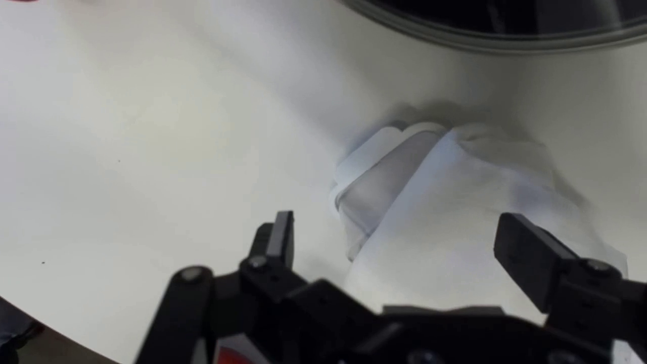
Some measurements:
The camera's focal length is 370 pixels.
- Tell me how far into the scene the bare table at (x=177, y=201) sits, measured from the camera. Report lengths in cm. Leave out the unit.
= 30.7
- Which is closer to where the photo was taken from, the spot at (x=72, y=323) or the spot at (x=411, y=123)?
= spot at (x=411, y=123)
- Say the depth of the spot at (x=596, y=93). Report lengths in cm. Leave out the unit.
= 24.2
- is the spot at (x=630, y=83) closer than 10 cm to the camera
= no
- the camera and the spot at (x=437, y=243) more than 30 cm apart?
= no
- What is the depth value of the spot at (x=386, y=73), in cm? Leave out the unit.
= 24.3
